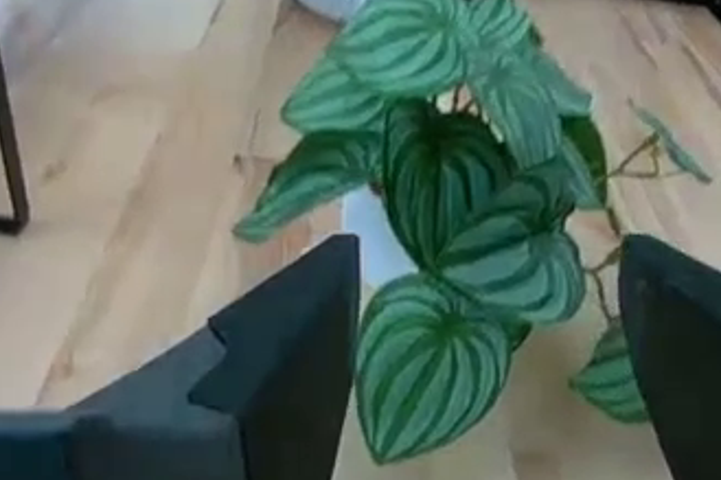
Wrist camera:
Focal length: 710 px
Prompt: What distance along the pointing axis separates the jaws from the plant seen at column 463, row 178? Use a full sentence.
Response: Projected onto the approach axis, the distance from the fingertips to the plant seen at column 463, row 178 comes to 0.156 m.

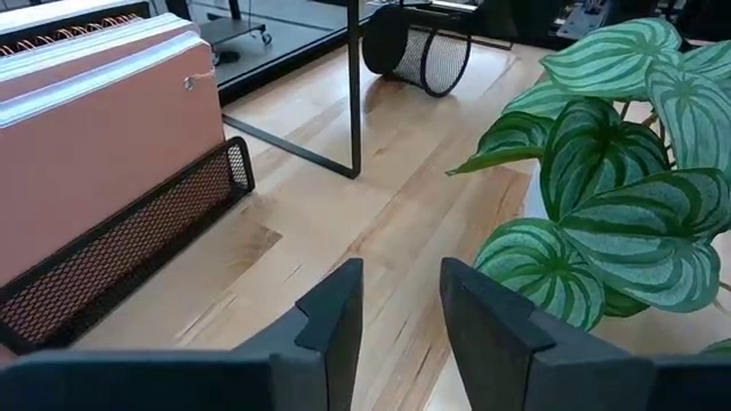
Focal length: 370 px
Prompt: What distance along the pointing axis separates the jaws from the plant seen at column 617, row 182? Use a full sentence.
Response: Projected onto the approach axis, the distance from the fingertips to the plant seen at column 617, row 182 comes to 0.067 m.

